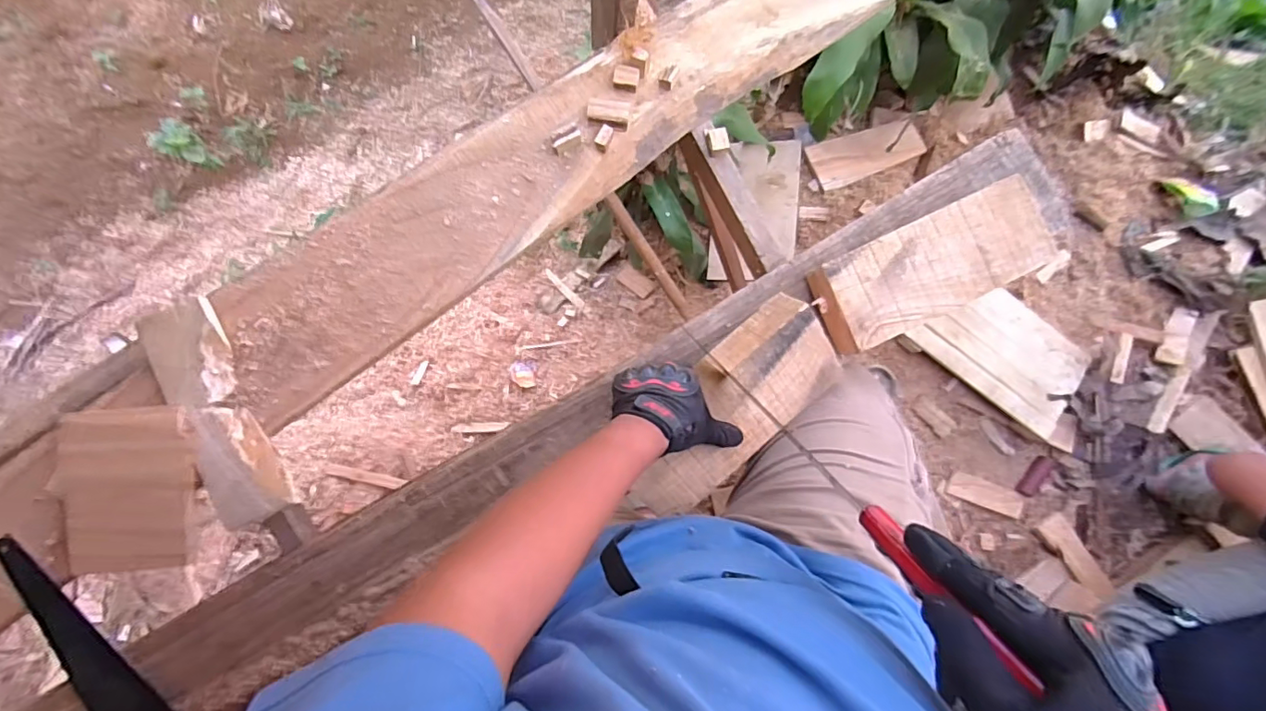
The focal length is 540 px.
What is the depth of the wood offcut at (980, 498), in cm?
130.6
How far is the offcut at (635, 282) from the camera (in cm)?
158.9
